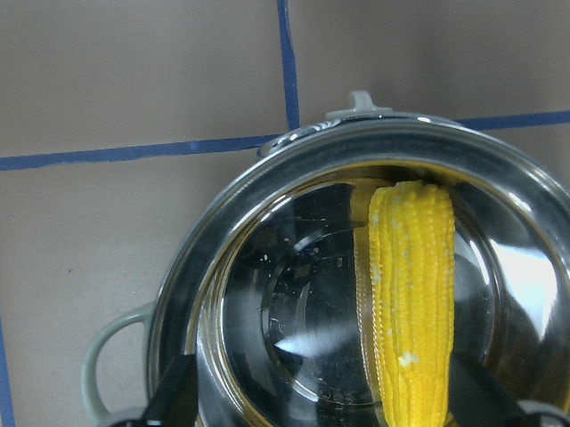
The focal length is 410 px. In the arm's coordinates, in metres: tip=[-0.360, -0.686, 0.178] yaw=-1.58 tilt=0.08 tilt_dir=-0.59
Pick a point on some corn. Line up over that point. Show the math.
Corn: pixel (411, 213)
Going straight down, the gripper lands at: (296, 287)
Gap right in the picture ~ 0.069 m
Gap up in the picture ~ 0.054 m
Picture right, in the arm's axes = (cos(yaw), sin(yaw)) = (cos(-1.58), sin(-1.58)) = (-0.009, -1.000)
Picture up, in the arm's axes = (-sin(yaw), cos(yaw)) = (1.000, -0.009)
Move = gap right * picture right + gap up * picture up = 0.069 * (-0.009, -1.000) + 0.054 * (1.000, -0.009) = (0.053, -0.069) m
New position = tip + move = (-0.360, -0.686) + (0.053, -0.069) = (-0.307, -0.755) m
Distance to move = sqrt(0.053**2 + (-0.069)**2) = 0.087 m
Lined up before moving (within 0.02 m)? 0.087 >= 0.02, so no
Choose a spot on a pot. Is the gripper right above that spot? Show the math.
Pot: pixel (256, 302)
Going straight down, the gripper lands at: (296, 287)
Gap right in the picture ~ -0.029 m
Gap up in the picture ~ -0.009 m
Picture right, in the arm's axes = (cos(yaw), sin(yaw)) = (cos(-1.58), sin(-1.58)) = (-0.009, -1.000)
Picture up, in the arm's axes = (-sin(yaw), cos(yaw)) = (1.000, -0.009)
Move = gap right * picture right + gap up * picture up = -0.029 * (-0.009, -1.000) + (-0.009) * (1.000, -0.009) = (-0.009, 0.029) m
New position = tip + move = (-0.360, -0.686) + (-0.009, 0.029) = (-0.369, -0.657) m
Distance to move = sqrt((-0.009)**2 + 0.029**2) = 0.030 m
Lined up (within 0.02 m)? 0.030 >= 0.02, so no
